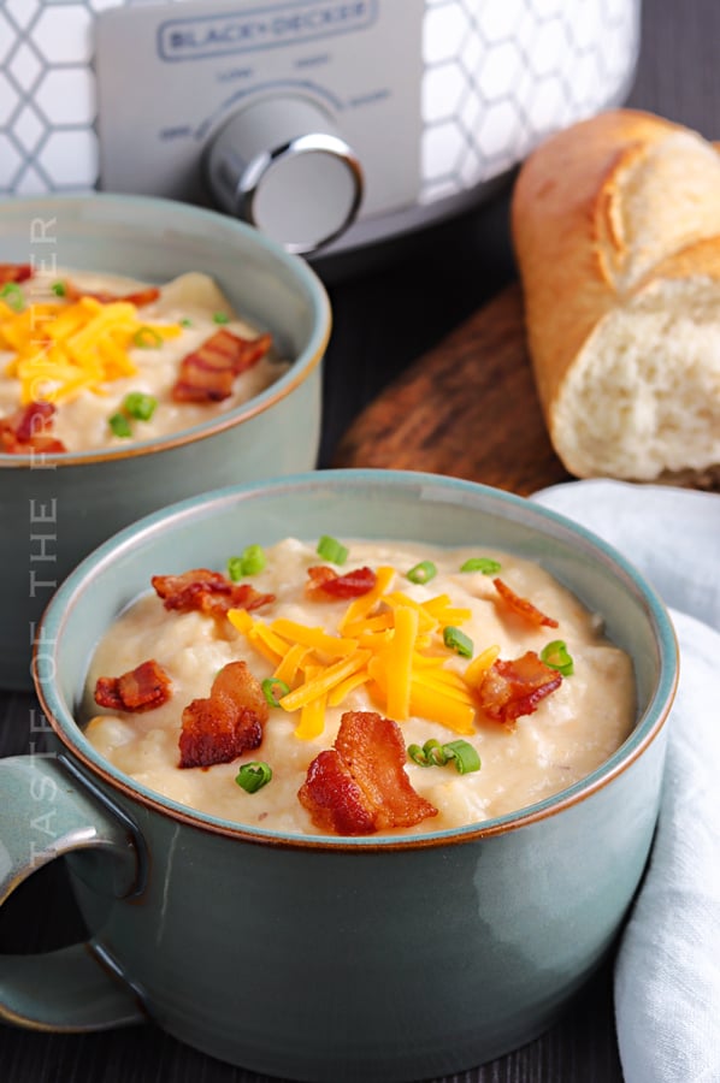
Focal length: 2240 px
Prompt: Report the point-to-point distance between the creamy potato soup @ column 358, row 687 and the bacon piece @ column 363, row 780. (in inches)
Response: Approx. 1.1 inches.

Prompt: Let me check the distance from pixel column 277, row 711 to pixel column 113, row 124. (in inches)
Response: Approx. 7.6 inches.

Prompt: Guess how far the creamy potato soup @ column 358, row 687 is from the lens. (in inches)
Response: Approx. 17.1 inches.

Prompt: Determine whether pixel column 630, row 280 or the bacon piece @ column 363, row 780 is closer to the camera.
Response: The bacon piece @ column 363, row 780.

Prompt: is pixel column 600, row 11 further away than 19 inches from cam
Reply YES or NO.
Response: YES.

Prompt: the depth at pixel column 277, row 711 in inches?
Response: Approx. 17.0 inches.

Prompt: Find the distance between pixel column 113, row 124 and the camera. (in inches)
Response: Approx. 22.1 inches.

